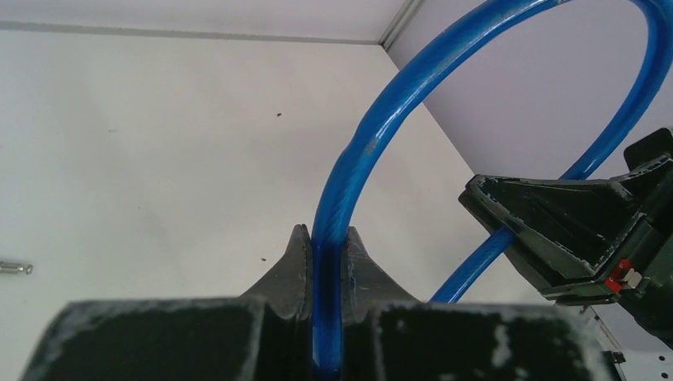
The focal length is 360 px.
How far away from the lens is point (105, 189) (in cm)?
40.6

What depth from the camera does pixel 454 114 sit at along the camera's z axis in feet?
2.799

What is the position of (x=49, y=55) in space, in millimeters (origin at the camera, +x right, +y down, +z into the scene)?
(-381, -179, 462)

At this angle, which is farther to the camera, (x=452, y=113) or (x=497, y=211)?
(x=452, y=113)

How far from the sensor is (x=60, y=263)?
1.142ft

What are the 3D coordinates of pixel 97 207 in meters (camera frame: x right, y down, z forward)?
(-0.268, 0.019, 0.392)

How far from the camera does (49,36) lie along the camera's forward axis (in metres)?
0.477

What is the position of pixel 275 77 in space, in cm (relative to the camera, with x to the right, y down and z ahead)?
(-11.3, -20.7, 64.8)

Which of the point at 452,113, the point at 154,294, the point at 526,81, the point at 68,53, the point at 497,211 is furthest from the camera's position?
the point at 452,113

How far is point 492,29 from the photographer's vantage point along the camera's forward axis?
0.345ft

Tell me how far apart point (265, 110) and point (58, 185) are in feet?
1.008

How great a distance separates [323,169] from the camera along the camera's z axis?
0.585m

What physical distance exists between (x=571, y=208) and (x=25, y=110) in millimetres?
555

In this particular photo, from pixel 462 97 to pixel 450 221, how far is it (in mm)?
328

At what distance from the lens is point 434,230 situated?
2.080 ft

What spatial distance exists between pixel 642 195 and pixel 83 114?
0.562 m

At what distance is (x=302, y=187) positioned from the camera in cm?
54.4

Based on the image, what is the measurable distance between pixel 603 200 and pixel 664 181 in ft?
0.116

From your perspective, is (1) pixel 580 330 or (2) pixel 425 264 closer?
(1) pixel 580 330

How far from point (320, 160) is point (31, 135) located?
0.376 m

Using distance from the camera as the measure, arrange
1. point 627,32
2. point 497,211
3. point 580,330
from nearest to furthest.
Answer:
point 580,330
point 497,211
point 627,32

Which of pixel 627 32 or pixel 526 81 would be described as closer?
pixel 627 32

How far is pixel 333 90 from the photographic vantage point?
28.04 inches
